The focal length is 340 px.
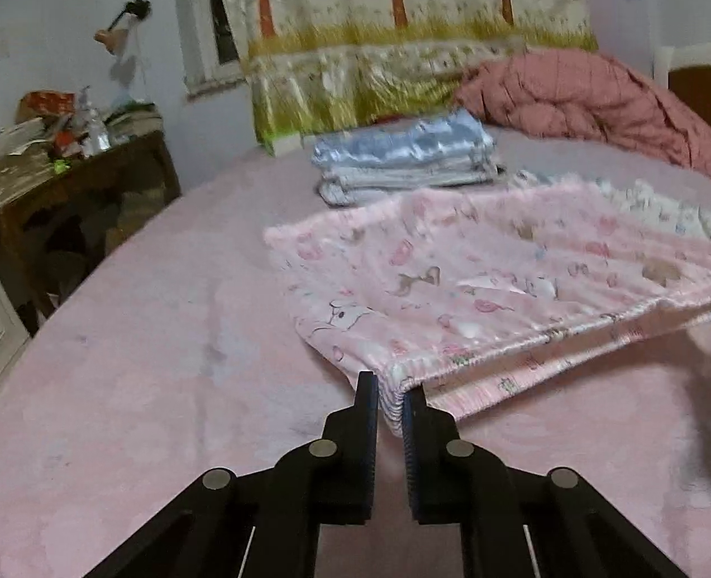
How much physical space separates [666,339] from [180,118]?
1.684 metres

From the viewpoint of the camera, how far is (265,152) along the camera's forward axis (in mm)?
1103

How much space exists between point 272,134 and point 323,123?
18.5 cm

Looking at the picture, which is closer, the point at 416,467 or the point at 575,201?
the point at 416,467

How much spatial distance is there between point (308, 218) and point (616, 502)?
1.591 feet

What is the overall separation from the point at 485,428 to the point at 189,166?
5.224 feet

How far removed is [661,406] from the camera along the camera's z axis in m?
0.147

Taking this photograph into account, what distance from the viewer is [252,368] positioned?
252mm

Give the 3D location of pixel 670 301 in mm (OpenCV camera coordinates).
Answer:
(188, 7, 141)

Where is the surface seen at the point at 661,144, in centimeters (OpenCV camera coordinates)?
(87.5, -43.2, 63.0)

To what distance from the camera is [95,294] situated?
417 mm

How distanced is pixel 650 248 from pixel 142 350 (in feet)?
1.798

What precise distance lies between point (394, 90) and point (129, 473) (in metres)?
1.346

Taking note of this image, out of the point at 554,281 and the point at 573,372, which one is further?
the point at 554,281

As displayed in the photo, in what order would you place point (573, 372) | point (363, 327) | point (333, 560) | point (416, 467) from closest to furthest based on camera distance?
point (416, 467) → point (333, 560) → point (573, 372) → point (363, 327)

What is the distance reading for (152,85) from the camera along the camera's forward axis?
1.150 meters

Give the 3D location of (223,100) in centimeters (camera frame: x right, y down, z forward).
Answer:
(-57.1, -78.9, 121.3)

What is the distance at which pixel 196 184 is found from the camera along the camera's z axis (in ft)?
4.644

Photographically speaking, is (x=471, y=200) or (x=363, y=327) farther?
(x=471, y=200)

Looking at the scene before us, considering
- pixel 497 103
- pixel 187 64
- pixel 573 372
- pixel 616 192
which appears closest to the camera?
pixel 573 372

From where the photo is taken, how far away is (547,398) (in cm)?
18.3

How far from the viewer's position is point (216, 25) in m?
1.148

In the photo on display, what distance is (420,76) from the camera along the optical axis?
110.0cm
